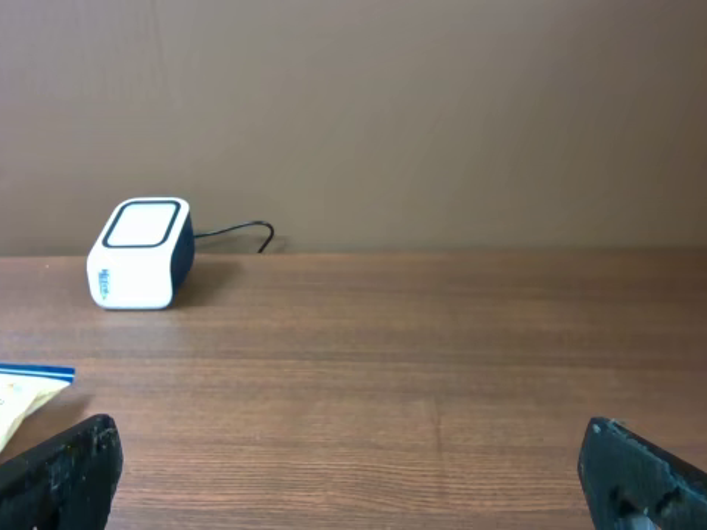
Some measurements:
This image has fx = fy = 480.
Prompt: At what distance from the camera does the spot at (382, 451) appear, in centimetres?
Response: 32.7 centimetres

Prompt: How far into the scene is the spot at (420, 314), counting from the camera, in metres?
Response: 0.487 metres

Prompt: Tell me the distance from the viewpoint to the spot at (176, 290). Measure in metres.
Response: 0.508 metres

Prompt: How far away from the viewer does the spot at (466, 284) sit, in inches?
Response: 21.3 inches

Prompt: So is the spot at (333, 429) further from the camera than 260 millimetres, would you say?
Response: yes

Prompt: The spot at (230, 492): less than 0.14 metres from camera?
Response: no

